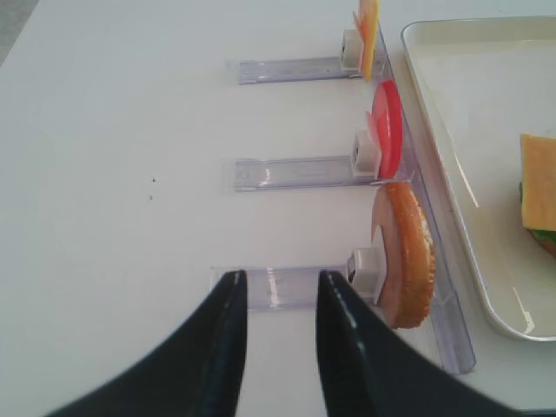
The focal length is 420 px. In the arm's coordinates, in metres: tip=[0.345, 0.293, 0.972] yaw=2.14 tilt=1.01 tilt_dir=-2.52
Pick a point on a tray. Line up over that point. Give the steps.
Tray: pixel (453, 174)
Going straight down, the gripper lands at: (304, 412)
Offset right in the image ≈ 0.145 m
Offset up in the image ≈ 0.193 m
Image right, in the arm's axes = (cos(yaw), sin(yaw)) = (cos(2.14), sin(2.14)) = (-0.539, 0.842)
Image up, in the arm's axes = (-sin(yaw), cos(yaw)) = (-0.842, -0.539)
Move = offset right × image right + offset up × image up = 0.145 × (-0.539, 0.842) + 0.193 × (-0.842, -0.539) = (-0.241, 0.018) m
Target = tip + move = (0.345, 0.293) + (-0.241, 0.018) = (0.104, 0.311) m
Distance to move = √((-0.241)² + 0.018²) = 0.242 m
Lined up before moving (within 0.02 m)? 0.242 ≥ 0.02, so no
